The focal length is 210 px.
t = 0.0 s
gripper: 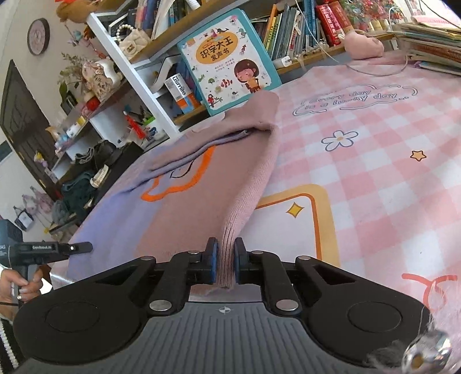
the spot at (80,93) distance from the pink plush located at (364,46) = 1.449 meters
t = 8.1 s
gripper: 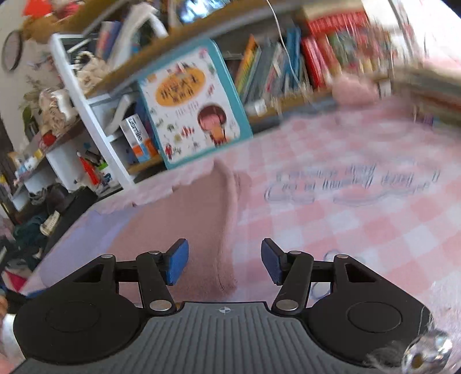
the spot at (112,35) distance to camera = 0.463 meters
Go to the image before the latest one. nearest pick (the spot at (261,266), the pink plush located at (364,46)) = the spot at (261,266)
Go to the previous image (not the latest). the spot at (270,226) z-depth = 0.173 meters
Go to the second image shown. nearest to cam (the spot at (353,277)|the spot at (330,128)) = the spot at (353,277)
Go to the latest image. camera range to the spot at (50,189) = 0.636 meters
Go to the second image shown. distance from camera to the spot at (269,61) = 0.478 meters
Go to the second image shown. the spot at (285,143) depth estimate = 0.358 meters
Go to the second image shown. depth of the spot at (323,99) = 0.433 meters
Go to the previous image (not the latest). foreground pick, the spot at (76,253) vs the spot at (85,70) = the spot at (76,253)
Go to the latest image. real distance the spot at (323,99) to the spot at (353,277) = 0.477 meters
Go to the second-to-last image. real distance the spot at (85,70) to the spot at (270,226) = 0.901 meters
